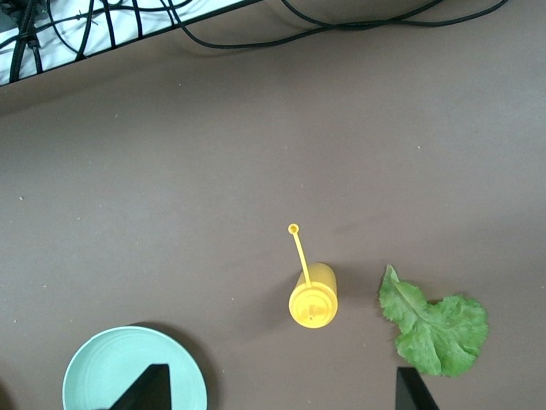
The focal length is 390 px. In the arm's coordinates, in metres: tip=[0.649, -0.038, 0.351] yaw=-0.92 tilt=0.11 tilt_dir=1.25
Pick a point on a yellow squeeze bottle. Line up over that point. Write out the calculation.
Yellow squeeze bottle: at (314, 296)
Where the gripper would land: (311, 292)
Gap right in the picture ≈ 0.003 m
Gap up in the picture ≈ -0.003 m
Picture right, in the arm's axes = (cos(yaw), sin(yaw)) = (cos(-0.92), sin(-0.92)) = (0.606, -0.796)
Picture up, in the arm's axes = (-sin(yaw), cos(yaw)) = (0.796, 0.606)
Move = gap right · picture right + gap up · picture up = 0.003 · (0.606, -0.796) + (-0.003) · (0.796, 0.606) = (-0.001, -0.004) m
New position = tip + move = (0.649, -0.038) + (-0.001, -0.004) = (0.648, -0.042) m
Length of the move = √((-0.001)² + (-0.004)²) = 0.004 m
Lined up already (within 0.02 m)? 0.004 < 0.02, so yes
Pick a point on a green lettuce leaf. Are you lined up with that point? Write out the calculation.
Green lettuce leaf: at (443, 335)
Where the gripper would land: (311, 292)
Gap right in the picture ≈ 0.162 m
Gap up in the picture ≈ -0.083 m
Picture right, in the arm's axes = (cos(yaw), sin(yaw)) = (cos(-0.92), sin(-0.92)) = (0.606, -0.796)
Picture up, in the arm's axes = (-sin(yaw), cos(yaw)) = (0.796, 0.606)
Move = gap right · picture right + gap up · picture up = 0.162 · (0.606, -0.796) + (-0.083) · (0.796, 0.606) = (0.032, -0.179) m
New position = tip + move = (0.649, -0.038) + (0.032, -0.179) = (0.681, -0.217) m
Length of the move = √(0.032² + (-0.179)²) = 0.182 m
Lined up (within 0.02 m)? 0.182 ≥ 0.02, so no
